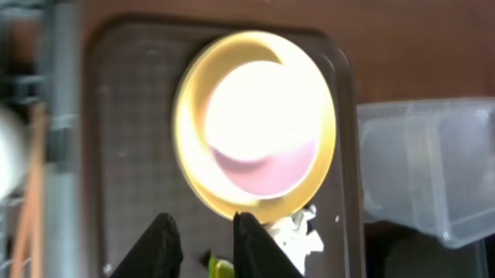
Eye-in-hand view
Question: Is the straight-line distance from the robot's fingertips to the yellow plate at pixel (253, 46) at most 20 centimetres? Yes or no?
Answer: no

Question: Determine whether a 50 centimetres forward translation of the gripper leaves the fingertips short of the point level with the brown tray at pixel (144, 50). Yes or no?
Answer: no

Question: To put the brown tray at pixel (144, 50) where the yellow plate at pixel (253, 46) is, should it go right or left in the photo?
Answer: right

